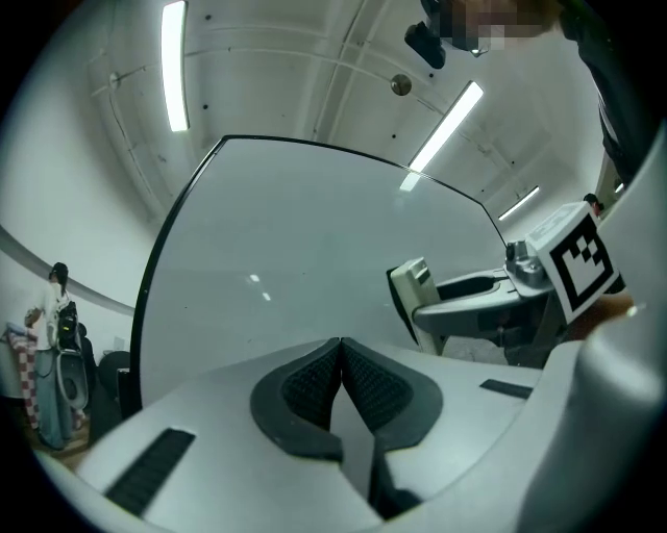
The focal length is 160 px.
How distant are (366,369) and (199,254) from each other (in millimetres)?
264

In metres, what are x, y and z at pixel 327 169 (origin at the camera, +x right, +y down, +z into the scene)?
(-0.022, -0.246, 0.370)

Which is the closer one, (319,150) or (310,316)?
(310,316)

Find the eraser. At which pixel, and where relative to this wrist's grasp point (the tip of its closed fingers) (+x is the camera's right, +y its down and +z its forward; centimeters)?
[412,297], offset (7.1, -1.9, 4.3)

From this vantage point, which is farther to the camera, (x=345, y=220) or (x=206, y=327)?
(x=345, y=220)

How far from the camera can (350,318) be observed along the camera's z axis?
21.8 centimetres

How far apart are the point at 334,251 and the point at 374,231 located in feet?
0.34

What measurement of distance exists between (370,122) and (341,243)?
252.4cm

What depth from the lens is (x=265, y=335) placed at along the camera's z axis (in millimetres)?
178

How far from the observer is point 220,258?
0.20m

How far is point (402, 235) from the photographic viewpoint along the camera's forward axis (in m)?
0.33

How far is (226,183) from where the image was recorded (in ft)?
0.88

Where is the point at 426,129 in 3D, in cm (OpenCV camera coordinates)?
(139.5, -207.7, 177.5)

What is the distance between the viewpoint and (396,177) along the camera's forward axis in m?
0.46

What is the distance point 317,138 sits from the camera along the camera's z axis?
1819 millimetres

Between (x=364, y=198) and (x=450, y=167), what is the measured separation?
2.97m

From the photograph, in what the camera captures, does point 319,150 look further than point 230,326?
Yes

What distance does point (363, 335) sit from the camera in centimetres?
21.0
